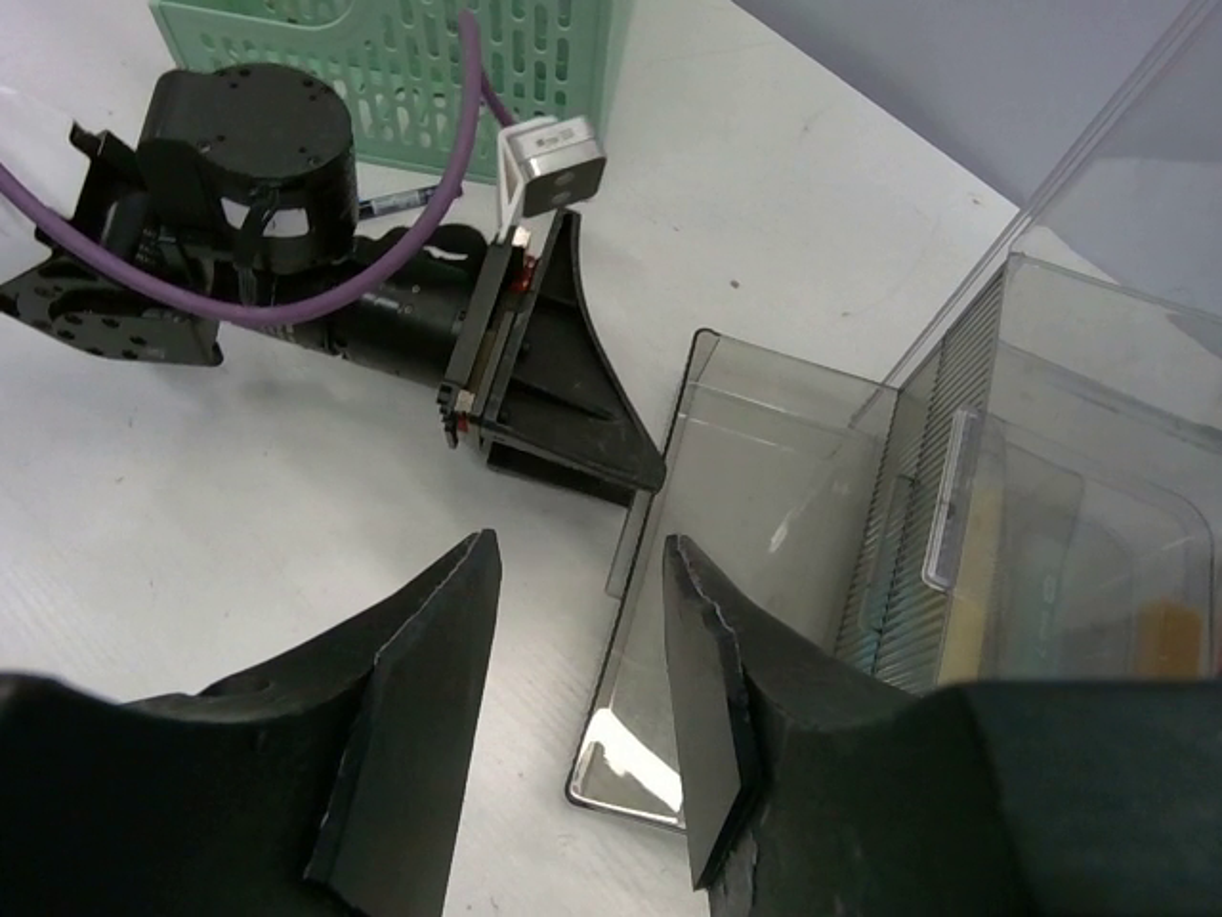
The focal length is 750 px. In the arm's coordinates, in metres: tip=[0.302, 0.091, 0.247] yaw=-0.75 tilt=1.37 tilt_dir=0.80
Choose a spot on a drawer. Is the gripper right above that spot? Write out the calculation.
Drawer: at (764, 556)
Spot straight below the gripper: (539, 730)
Offset right in the picture ≈ 0.115 m
Offset up in the picture ≈ 0.091 m
Picture right, in the arm's axes = (cos(yaw), sin(yaw)) = (cos(-0.75), sin(-0.75)) = (0.732, -0.682)
Picture up, in the arm's axes = (-sin(yaw), cos(yaw)) = (0.682, 0.732)
Move = offset right × picture right + offset up × picture up = 0.115 × (0.732, -0.682) + 0.091 × (0.682, 0.732) = (0.146, -0.012) m
Goal = tip + move = (0.302, 0.091) + (0.146, -0.012) = (0.448, 0.079) m
Length of the move = √(0.146² + (-0.012)²) = 0.146 m
Lined up (within 0.02 m)? 0.146 ≥ 0.02, so no
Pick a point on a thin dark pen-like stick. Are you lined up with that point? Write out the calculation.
Thin dark pen-like stick: at (392, 197)
Spot straight below the gripper: (539, 730)
Offset right in the picture ≈ -0.110 m
Offset up in the picture ≈ 0.316 m
Picture right, in the arm's axes = (cos(yaw), sin(yaw)) = (cos(-0.75), sin(-0.75)) = (0.732, -0.682)
Picture up, in the arm's axes = (-sin(yaw), cos(yaw)) = (0.682, 0.732)
Move = offset right × picture right + offset up × picture up = -0.110 × (0.732, -0.682) + 0.316 × (0.682, 0.732) = (0.135, 0.306) m
Goal = tip + move = (0.302, 0.091) + (0.135, 0.306) = (0.437, 0.397) m
Length of the move = √(0.135² + 0.306²) = 0.334 m
Lined up (within 0.02 m)? 0.334 ≥ 0.02, so no
